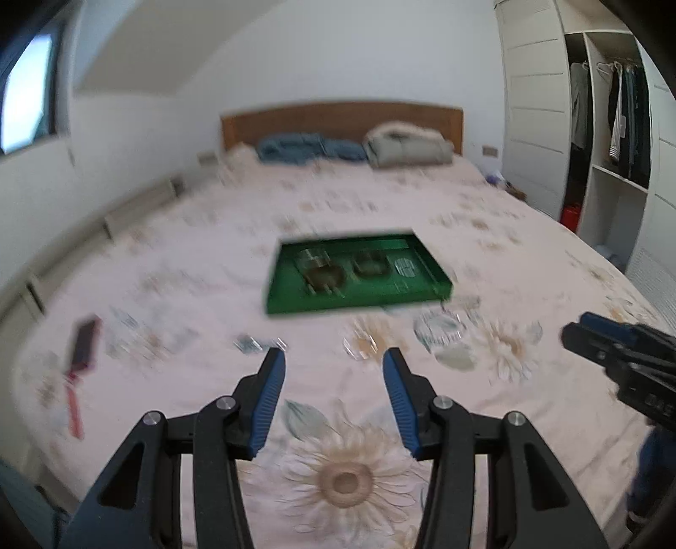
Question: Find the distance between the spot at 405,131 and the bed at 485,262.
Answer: 125.4cm

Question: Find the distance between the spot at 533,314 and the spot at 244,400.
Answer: 46.2cm

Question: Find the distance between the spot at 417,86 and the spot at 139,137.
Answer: 202.8cm

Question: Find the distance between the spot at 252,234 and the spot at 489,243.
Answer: 63.3cm

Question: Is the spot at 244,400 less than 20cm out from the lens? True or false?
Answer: true

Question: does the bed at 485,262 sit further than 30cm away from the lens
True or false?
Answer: true

